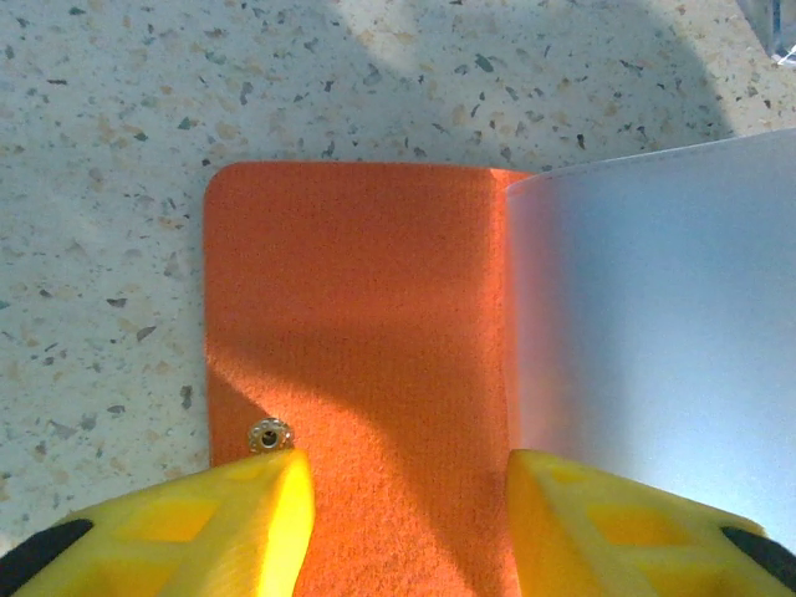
### Move the jaws to point at the small pale round stud: how far each way in centimeters?
Roughly 2.5 centimeters to the left and 0.8 centimeters up.

